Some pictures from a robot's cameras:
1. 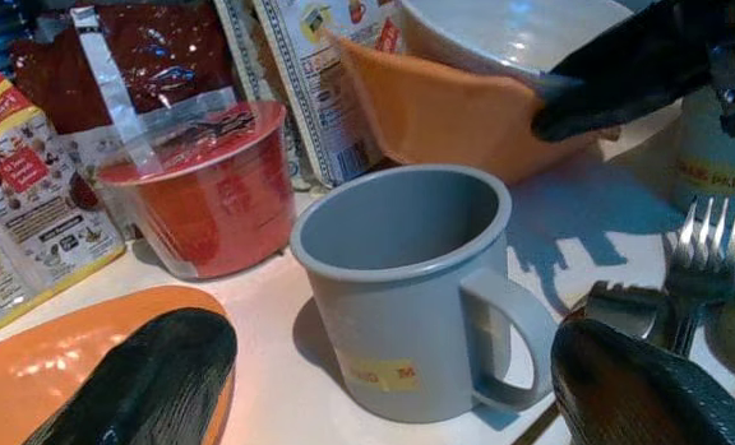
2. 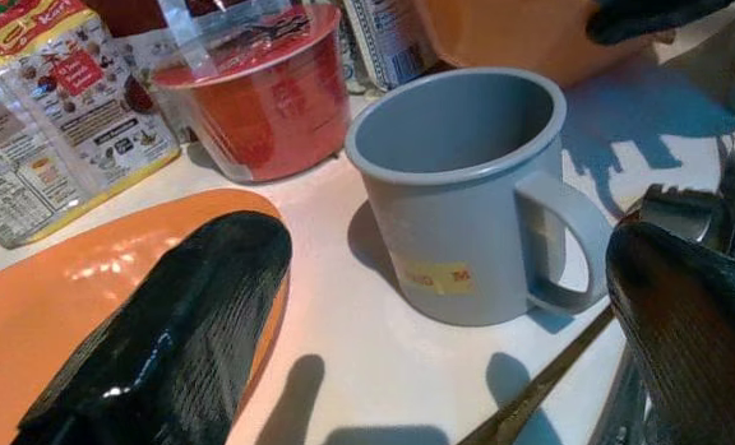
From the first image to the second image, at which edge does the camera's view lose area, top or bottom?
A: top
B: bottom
A
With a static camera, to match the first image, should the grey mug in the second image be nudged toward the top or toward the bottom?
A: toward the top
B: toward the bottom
B
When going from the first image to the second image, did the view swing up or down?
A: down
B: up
A
